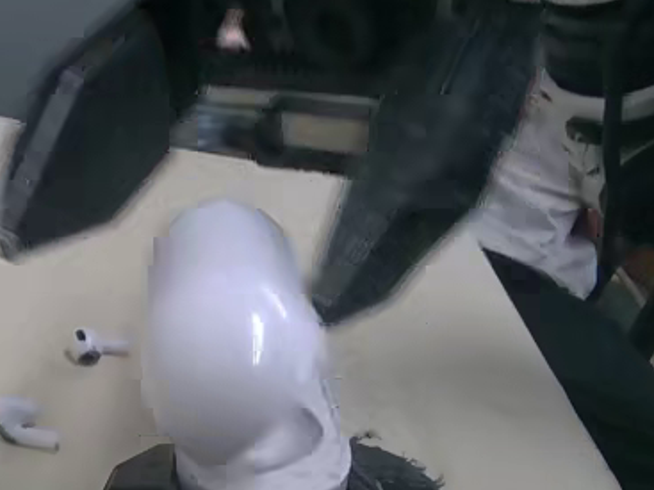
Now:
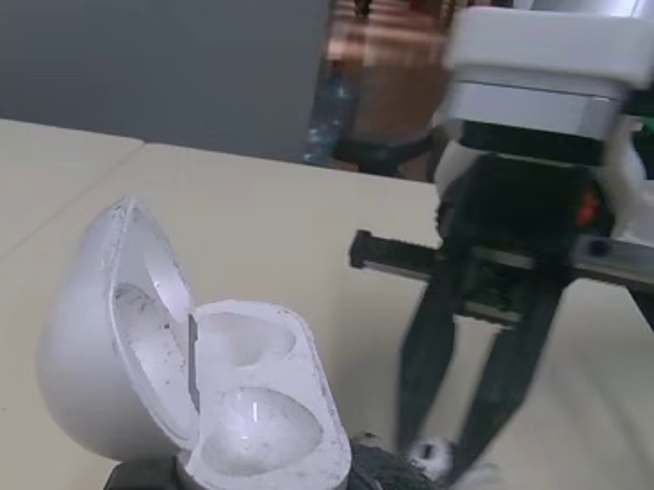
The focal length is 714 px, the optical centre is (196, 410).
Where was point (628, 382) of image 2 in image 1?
[493, 364]
